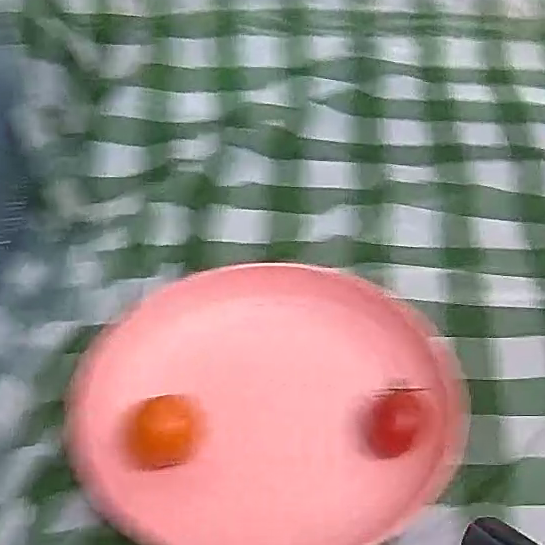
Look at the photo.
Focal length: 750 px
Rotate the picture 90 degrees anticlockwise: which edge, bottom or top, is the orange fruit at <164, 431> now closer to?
bottom
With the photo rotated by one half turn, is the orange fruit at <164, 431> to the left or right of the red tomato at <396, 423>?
right
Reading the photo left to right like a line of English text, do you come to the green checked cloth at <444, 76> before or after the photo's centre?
after
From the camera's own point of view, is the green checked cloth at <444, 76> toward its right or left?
right
